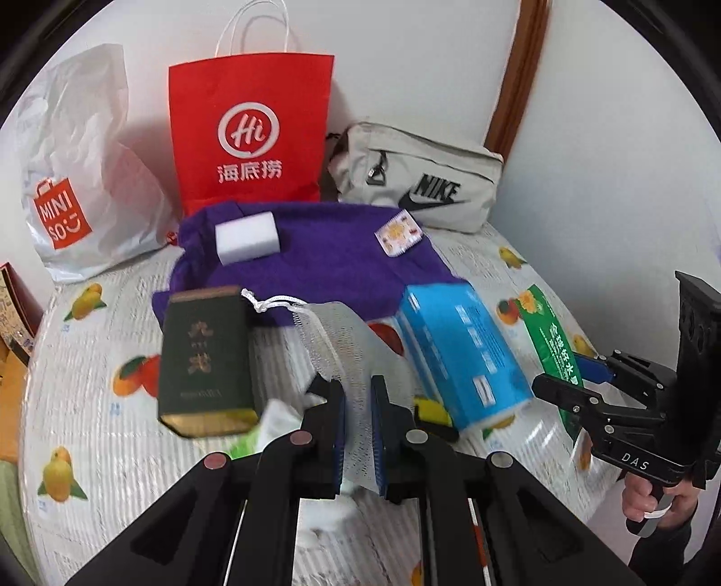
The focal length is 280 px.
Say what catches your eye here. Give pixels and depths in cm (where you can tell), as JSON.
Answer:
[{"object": "dark green tin", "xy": [205, 356], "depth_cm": 18.7}, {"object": "purple cloth", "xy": [316, 266], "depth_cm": 35.9}, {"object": "white mesh pouch", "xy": [343, 343]}, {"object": "table", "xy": [90, 424]}]

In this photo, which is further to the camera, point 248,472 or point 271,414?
point 271,414

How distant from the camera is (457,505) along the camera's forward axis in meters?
0.05

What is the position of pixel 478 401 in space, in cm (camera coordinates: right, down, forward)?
(10.4, 7.4, 20.9)

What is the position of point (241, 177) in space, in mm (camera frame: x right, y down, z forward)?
(-169, -202, 350)

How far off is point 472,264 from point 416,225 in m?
0.13

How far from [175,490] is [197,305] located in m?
0.20

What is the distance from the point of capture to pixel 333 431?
0.262 ft

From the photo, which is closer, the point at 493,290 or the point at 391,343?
the point at 391,343

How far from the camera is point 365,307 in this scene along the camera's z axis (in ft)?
0.99

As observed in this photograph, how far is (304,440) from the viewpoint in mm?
73

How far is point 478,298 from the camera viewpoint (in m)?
0.29

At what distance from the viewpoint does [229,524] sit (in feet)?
0.16

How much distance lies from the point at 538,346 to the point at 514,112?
2.271 ft

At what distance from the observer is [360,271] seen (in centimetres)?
36.8

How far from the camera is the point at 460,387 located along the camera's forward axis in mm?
218

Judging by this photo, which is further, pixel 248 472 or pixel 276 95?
pixel 276 95

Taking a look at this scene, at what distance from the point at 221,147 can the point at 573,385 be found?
1.520 feet
